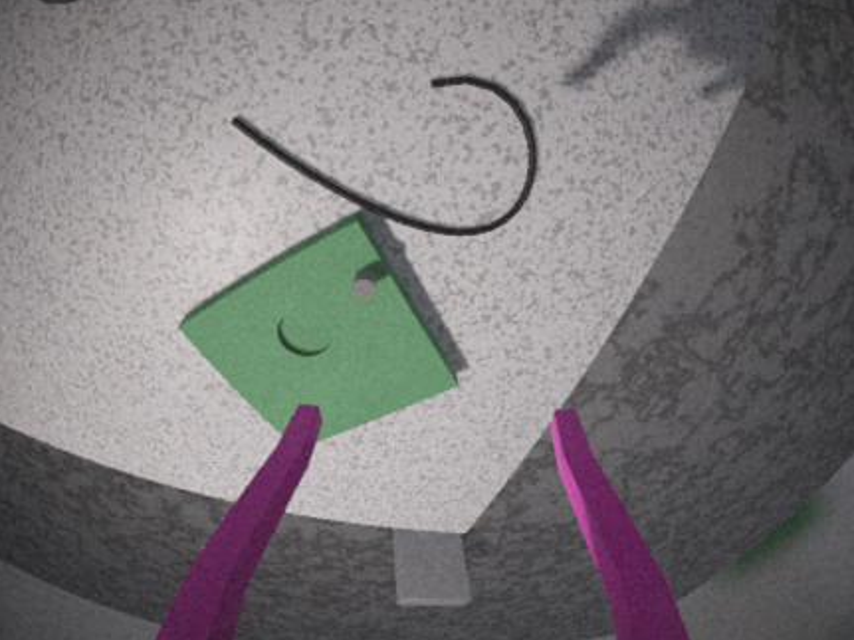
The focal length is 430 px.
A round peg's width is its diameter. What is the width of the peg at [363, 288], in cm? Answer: 2 cm.
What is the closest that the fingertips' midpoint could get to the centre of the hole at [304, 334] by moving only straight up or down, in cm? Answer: 15 cm.
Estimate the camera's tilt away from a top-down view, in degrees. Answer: 34 degrees.
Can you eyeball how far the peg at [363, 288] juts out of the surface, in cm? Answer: 2 cm.
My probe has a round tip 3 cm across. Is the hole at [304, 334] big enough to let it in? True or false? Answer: True.
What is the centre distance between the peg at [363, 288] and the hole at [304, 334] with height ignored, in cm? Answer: 8 cm.
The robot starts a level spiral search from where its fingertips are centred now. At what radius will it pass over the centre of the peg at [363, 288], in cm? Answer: 7 cm.
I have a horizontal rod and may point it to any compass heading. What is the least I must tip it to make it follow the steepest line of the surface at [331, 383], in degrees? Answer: 0 degrees.
